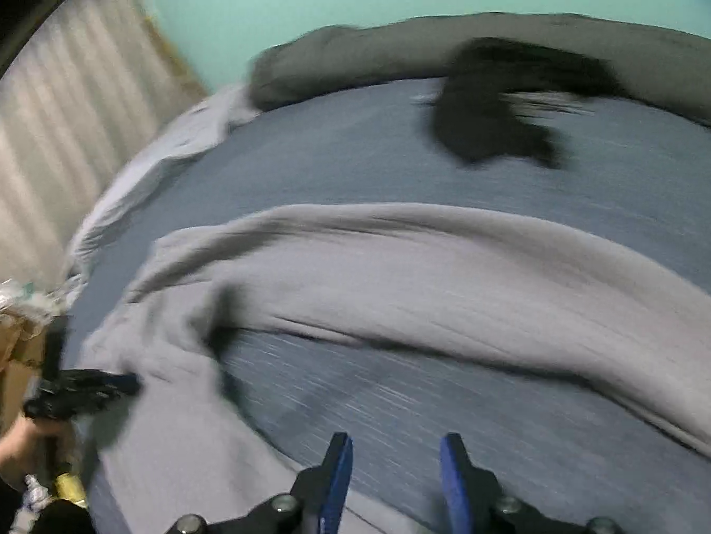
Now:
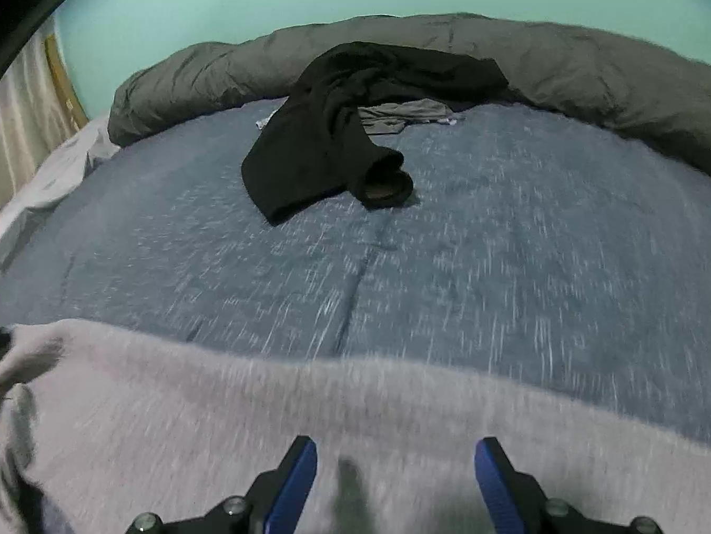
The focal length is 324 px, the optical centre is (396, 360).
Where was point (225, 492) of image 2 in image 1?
[505, 260]
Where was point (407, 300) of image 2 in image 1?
[582, 199]
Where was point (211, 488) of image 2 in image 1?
[494, 258]
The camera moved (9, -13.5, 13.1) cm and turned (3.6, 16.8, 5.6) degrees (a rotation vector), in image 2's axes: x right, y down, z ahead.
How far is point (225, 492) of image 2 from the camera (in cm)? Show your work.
Match in image 1: (505, 260)
Lens distortion: too large to triangulate
Estimated depth ≈ 13.3 cm
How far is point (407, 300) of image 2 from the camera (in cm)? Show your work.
Match in image 1: (582, 199)
Lens distortion: too large to triangulate
Estimated depth ≈ 20.7 cm
